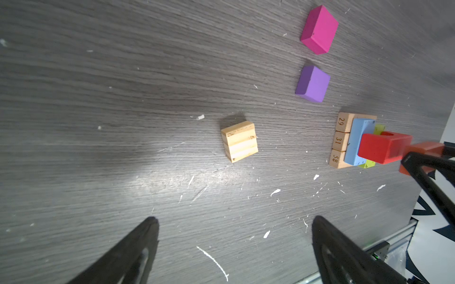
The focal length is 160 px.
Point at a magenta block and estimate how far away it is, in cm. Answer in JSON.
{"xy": [321, 25], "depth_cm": 15.8}
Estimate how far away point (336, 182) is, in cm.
26.3
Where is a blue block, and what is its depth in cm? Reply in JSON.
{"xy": [364, 125], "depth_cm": 20.8}
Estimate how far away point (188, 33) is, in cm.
12.3
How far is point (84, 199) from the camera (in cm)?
11.9
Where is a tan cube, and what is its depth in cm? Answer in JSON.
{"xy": [239, 134], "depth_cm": 14.6}
